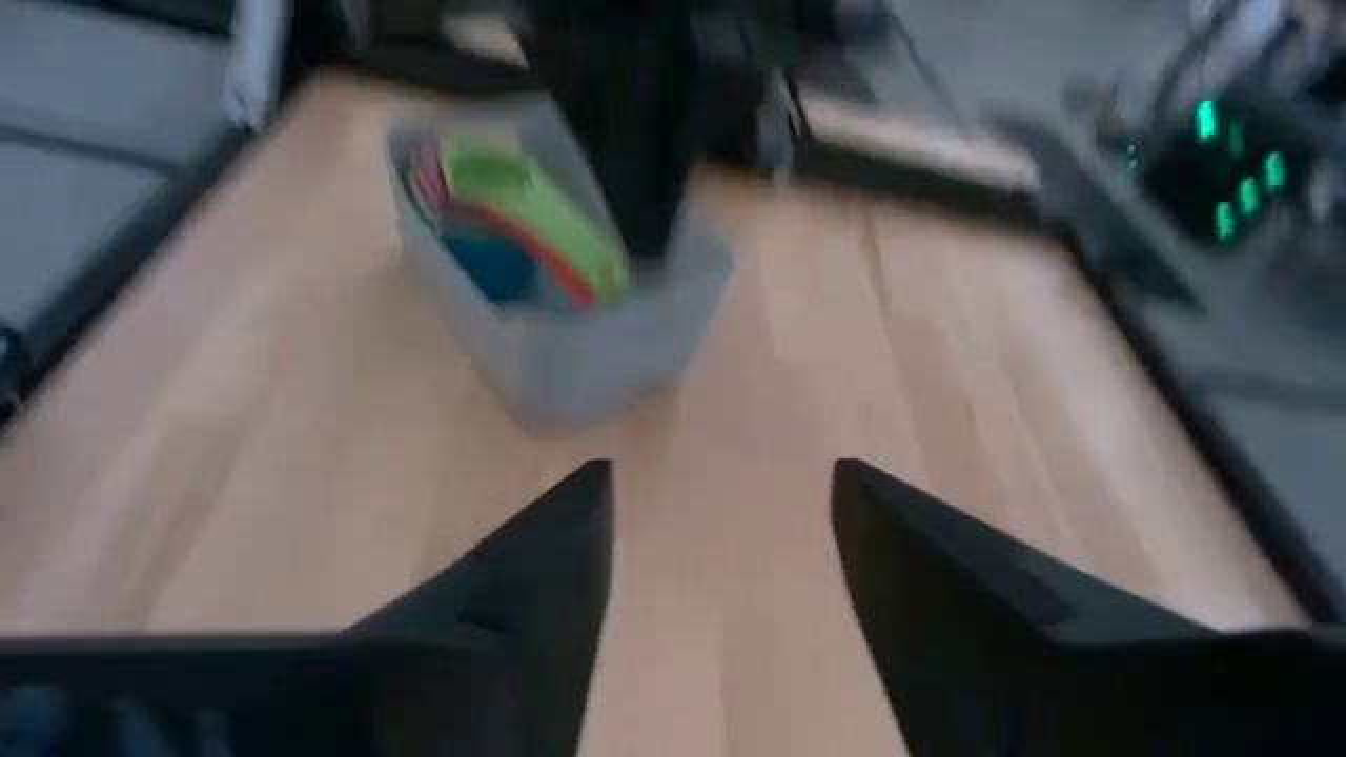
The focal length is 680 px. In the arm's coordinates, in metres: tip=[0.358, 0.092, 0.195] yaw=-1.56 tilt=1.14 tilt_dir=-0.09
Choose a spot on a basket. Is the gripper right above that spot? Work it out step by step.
Basket: pixel (585, 366)
Going straight down, the gripper lands: below the picture
Error right in the picture ≈ -0.018 m
Error up in the picture ≈ 0.184 m
Picture right, in the arm's axes = (cos(yaw), sin(yaw)) = (cos(-1.56), sin(-1.56)) = (0.011, -1.000)
Picture up, in the arm's axes = (-sin(yaw), cos(yaw)) = (1.000, 0.011)
Move = error right · picture right + error up · picture up = -0.018 · (0.011, -1.000) + 0.184 · (1.000, 0.011) = (0.184, 0.020) m
Goal = tip + move = (0.358, 0.092) + (0.184, 0.020) = (0.542, 0.112) m
Distance to move = √(0.184² + 0.020²) = 0.185 m
Lined up (within 0.02 m)? 0.185 ≥ 0.02, so no
